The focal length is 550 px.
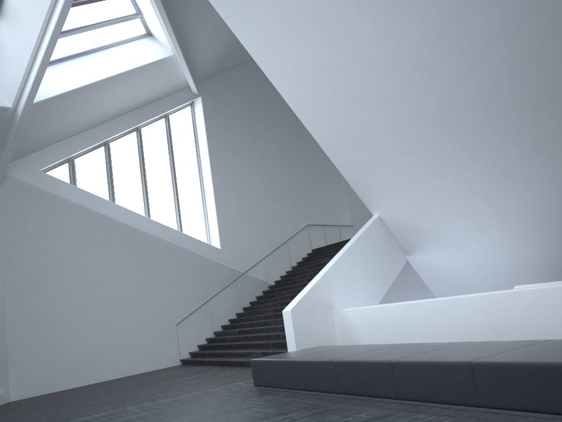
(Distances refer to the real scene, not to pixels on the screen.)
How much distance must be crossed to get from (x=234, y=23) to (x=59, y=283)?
27.9 ft

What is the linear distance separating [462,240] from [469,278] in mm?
2475

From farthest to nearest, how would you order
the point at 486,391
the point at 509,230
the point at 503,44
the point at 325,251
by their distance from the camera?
1. the point at 325,251
2. the point at 509,230
3. the point at 503,44
4. the point at 486,391

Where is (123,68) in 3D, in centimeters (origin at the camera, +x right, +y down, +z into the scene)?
(-466, -423, 1625)

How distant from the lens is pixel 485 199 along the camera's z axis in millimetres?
12977

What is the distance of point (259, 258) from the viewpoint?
21.1 metres

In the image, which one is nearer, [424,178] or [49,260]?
[424,178]

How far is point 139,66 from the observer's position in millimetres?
16623

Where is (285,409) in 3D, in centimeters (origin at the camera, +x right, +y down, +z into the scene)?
(5, 268, 738)

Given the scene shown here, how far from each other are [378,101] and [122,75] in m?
8.15

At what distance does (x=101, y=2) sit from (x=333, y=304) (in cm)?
1015

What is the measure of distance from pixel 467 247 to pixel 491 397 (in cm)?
1092

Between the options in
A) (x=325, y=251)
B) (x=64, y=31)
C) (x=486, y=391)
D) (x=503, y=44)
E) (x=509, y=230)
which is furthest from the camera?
(x=325, y=251)

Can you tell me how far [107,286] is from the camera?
16191 millimetres

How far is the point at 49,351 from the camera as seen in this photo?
14.5 meters

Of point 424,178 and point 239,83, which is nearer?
point 424,178

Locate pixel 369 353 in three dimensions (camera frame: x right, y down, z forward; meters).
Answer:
(1.21, 1.95, 7.51)

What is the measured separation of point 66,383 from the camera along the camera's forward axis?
578 inches

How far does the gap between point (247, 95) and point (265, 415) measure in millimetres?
17358

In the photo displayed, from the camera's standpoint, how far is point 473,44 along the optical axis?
30.2 ft

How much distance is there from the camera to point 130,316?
16544 millimetres

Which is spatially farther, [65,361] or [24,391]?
[65,361]

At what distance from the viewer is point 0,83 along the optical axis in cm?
1297
